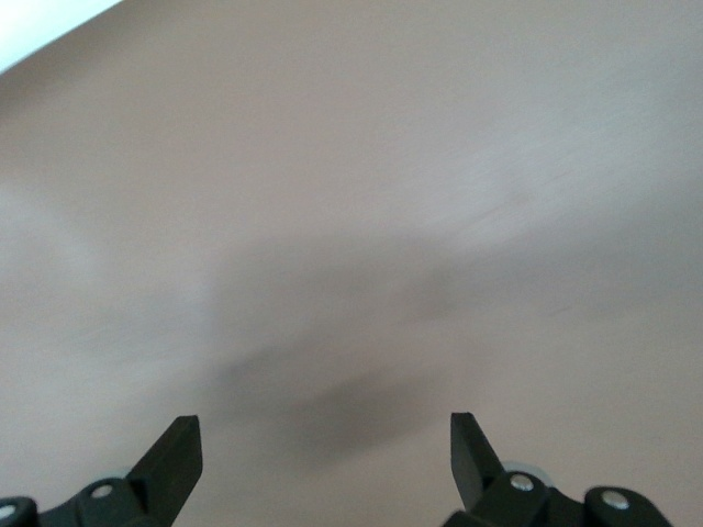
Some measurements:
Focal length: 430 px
the surface at [220, 68] depth (from camera): 0.26 m
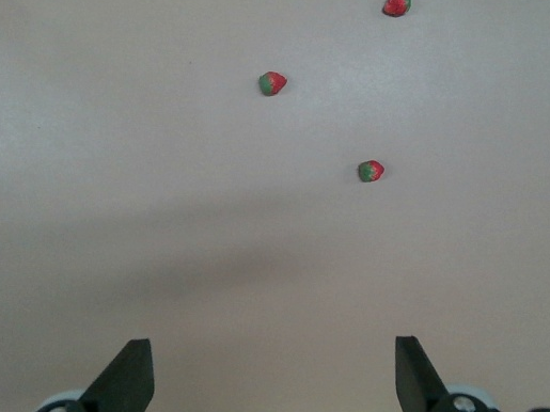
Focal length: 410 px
the surface at [499, 392] depth (from camera): 0.67 m
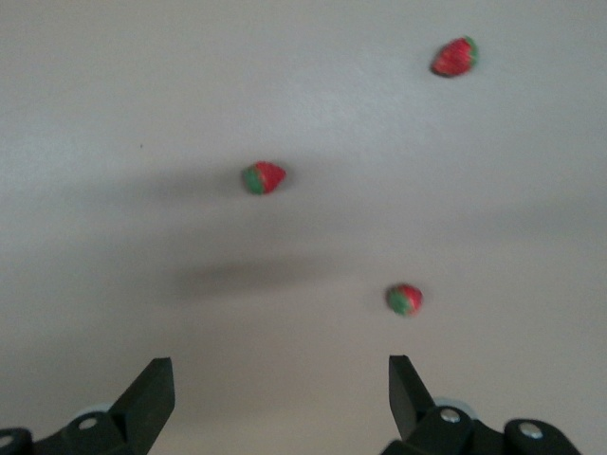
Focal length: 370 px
the surface at [73, 268] depth (from camera): 0.39 m
